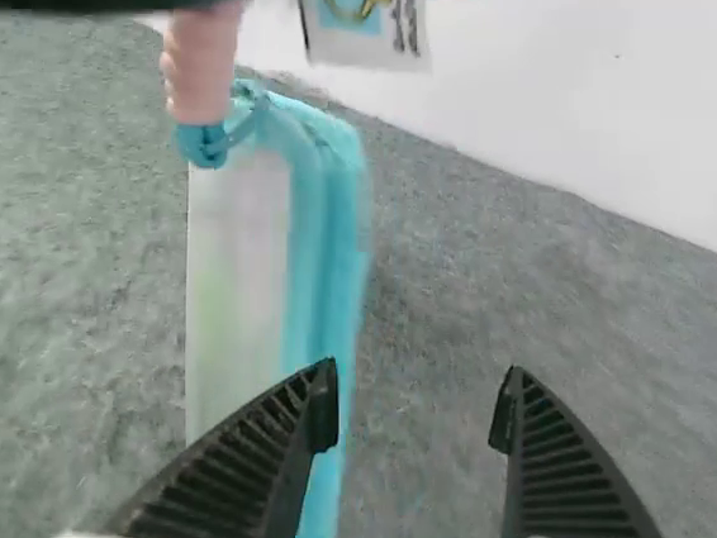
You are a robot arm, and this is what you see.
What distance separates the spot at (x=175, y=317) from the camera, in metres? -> 0.366
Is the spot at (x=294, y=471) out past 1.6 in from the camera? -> Yep
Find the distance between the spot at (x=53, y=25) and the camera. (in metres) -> 0.529
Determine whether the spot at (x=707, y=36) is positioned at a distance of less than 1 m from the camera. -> Yep
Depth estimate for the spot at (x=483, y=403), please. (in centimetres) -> 36.7
